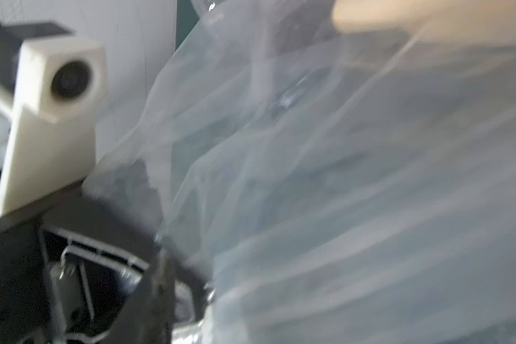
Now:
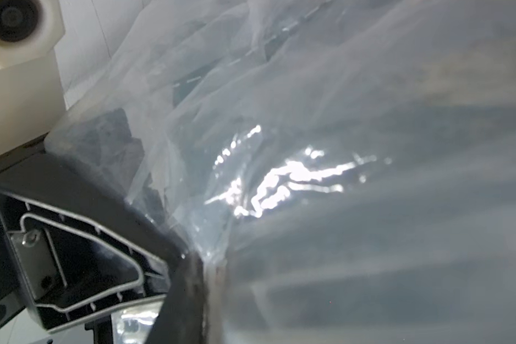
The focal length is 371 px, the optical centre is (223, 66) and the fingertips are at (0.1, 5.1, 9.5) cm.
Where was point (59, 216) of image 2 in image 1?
[96, 250]
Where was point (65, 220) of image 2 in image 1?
[101, 255]
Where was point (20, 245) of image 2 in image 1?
[57, 278]
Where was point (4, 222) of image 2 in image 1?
[46, 256]
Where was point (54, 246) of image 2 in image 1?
[86, 280]
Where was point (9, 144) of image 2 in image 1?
[49, 187]
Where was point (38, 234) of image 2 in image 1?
[73, 268]
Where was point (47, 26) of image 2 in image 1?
[95, 87]
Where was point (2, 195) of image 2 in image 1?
[46, 232]
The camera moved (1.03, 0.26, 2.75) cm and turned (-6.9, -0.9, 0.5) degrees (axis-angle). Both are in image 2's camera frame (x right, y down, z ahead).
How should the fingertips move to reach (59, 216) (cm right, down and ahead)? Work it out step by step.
In image 1: (96, 250)
Lens distortion: small
With the camera's turn undone = (96, 250) rotated by (6.9, 0.9, -0.5) degrees = (110, 197)
Shift in x = 110 - 59 = 51 px
Pixels from centre = 110 - 223 = -113 px
Depth = (focal length × move right - pixels from centre × move ahead) / shift = (371 × 1.03 - (-113) × 2.75) / 51 = (382.13 - (-310.75)) / 51 = 692.88 / 51 = 13.6 cm
Right of the camera ≈ -6.0 cm
Down from the camera ≈ 5.1 cm
From the fingertips = (right, down, depth) - fingertips = (-6.0, 5.1, 13.6) - (0.1, 5.1, 9.5) = (-6.1, 0.0, 4.1) cm
Between the fingers? no
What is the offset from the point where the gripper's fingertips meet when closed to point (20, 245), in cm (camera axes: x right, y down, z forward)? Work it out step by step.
In image 1: (57, 278)
Lens distortion: small
With the camera's turn undone = (57, 278) rotated by (6.9, 0.9, -0.5) degrees = (75, 222)
Shift in x = 75 - 20 = 55 px
Pixels from centre = 75 - 223 = -148 px
Depth = (focal length × move right - pixels from centre × move ahead) / shift = (371 × 1.03 - (-148) × 2.75) / 55 = (382.13 - (-407)) / 55 = 789.13 / 55 = 14.3 cm
Right of the camera ≈ -7.9 cm
Down from the camera ≈ 6.5 cm
From the fingertips = (right, down, depth) - fingertips = (-7.9, 6.5, 14.3) - (0.1, 5.1, 9.5) = (-8.0, 1.4, 4.8) cm
Between the fingers? no
